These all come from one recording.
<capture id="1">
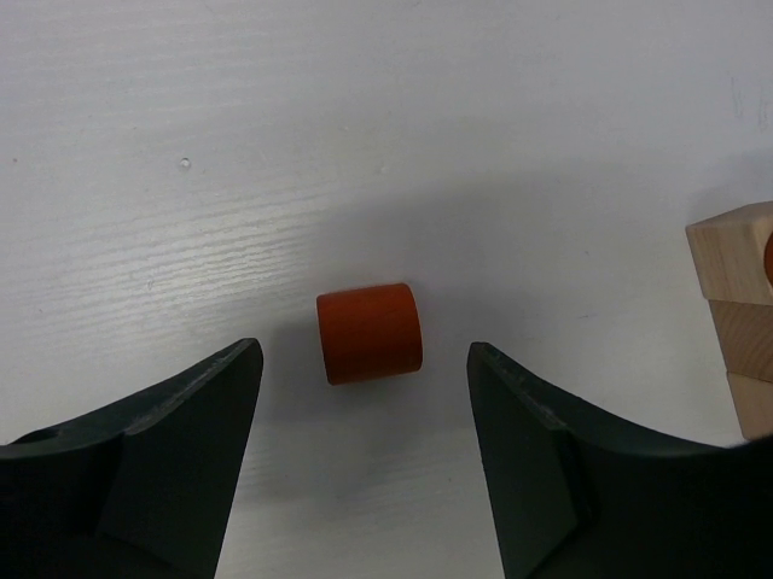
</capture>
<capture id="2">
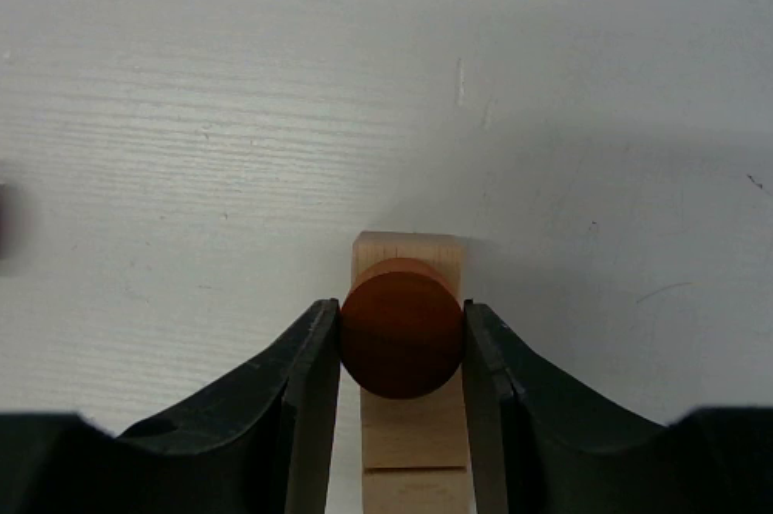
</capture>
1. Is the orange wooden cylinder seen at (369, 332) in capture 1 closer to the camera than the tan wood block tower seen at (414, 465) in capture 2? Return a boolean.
true
